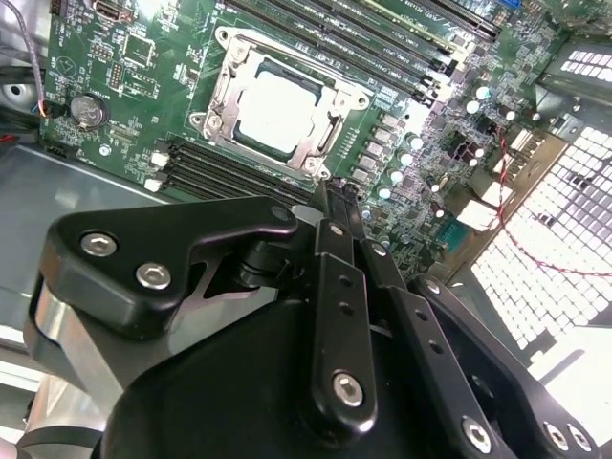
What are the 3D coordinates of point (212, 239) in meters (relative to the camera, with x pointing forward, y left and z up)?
(0.091, 0.022, -0.003)

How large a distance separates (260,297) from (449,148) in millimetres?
200

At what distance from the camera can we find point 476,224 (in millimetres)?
257

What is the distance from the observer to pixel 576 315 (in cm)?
18.1

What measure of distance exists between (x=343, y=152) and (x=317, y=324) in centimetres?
20.1

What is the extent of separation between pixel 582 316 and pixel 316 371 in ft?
0.57

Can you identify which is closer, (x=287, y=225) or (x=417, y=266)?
(x=287, y=225)

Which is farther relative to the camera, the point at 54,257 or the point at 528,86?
the point at 528,86

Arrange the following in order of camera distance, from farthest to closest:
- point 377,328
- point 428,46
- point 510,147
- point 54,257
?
point 510,147, point 428,46, point 377,328, point 54,257

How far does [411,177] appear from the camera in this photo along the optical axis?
271mm

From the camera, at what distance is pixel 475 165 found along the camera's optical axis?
26.7 centimetres

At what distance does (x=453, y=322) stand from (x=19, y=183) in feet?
0.83

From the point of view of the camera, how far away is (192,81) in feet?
0.79

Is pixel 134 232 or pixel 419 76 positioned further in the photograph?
pixel 419 76

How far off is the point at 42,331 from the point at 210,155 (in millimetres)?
199

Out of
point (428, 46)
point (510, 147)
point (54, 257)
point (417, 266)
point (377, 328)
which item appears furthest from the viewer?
point (417, 266)

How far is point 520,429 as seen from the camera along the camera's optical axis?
0.263ft

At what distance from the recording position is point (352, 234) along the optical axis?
0.433 ft

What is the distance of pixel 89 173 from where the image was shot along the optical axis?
26.5cm

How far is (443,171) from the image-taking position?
0.27 m

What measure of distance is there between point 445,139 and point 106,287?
241 millimetres

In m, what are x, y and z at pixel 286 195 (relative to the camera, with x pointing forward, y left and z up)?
(0.278, 0.014, 0.023)

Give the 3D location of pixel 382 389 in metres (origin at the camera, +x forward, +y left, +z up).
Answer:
(0.076, -0.016, -0.033)
